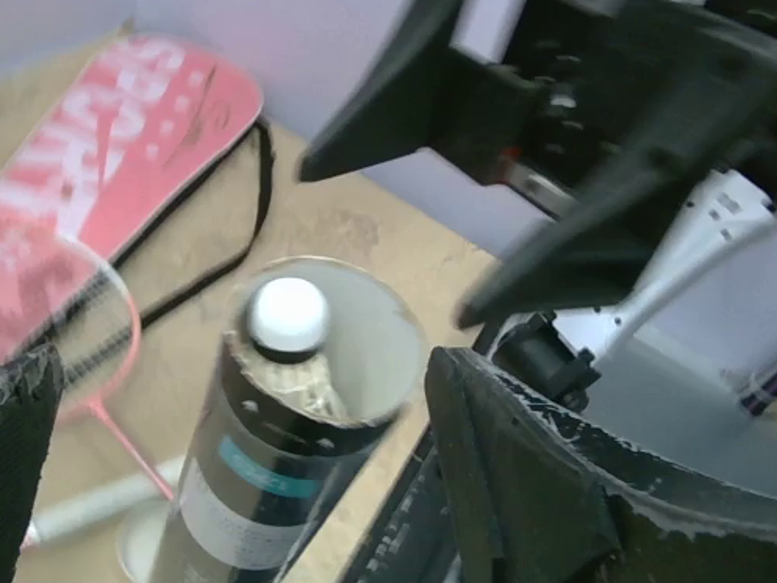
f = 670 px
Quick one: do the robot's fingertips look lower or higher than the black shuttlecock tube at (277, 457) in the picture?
higher
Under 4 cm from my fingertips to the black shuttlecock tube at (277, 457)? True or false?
false
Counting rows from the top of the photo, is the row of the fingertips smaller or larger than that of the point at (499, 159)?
larger
